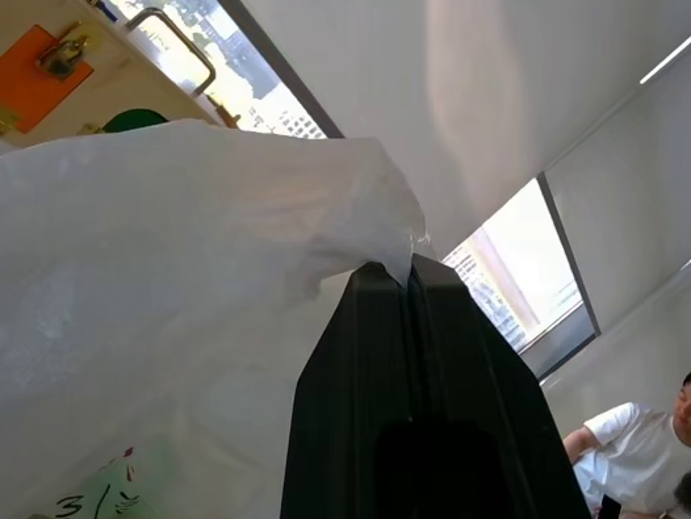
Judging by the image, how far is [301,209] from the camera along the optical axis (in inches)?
4.31

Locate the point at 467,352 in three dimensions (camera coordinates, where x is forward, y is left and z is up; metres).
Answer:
(0.068, -0.016, -0.012)

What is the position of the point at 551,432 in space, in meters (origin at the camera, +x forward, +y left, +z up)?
(0.063, -0.025, -0.021)

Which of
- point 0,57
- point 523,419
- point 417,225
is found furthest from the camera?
point 0,57

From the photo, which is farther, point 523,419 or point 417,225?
point 417,225

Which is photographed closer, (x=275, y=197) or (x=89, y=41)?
(x=275, y=197)

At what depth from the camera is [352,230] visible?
10.0 centimetres

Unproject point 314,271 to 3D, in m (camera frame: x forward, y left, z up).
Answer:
(0.105, 0.006, -0.002)

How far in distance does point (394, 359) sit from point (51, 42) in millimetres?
391

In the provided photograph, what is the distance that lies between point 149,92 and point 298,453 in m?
0.427

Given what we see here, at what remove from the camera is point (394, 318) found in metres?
0.076

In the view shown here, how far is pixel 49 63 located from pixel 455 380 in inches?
15.86

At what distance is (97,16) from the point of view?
363 millimetres

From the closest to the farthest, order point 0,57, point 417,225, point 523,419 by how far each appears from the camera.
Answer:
point 523,419 < point 417,225 < point 0,57

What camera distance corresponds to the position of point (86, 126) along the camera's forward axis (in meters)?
0.413

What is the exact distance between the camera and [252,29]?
0.908m

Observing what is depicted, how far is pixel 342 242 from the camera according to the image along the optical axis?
10.0cm

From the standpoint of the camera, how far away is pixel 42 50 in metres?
0.355

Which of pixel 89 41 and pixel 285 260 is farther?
pixel 89 41

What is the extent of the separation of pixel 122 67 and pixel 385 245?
1.248 ft

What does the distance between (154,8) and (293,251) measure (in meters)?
0.416

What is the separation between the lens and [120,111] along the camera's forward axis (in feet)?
1.385

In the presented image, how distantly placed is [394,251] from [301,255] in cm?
2.2
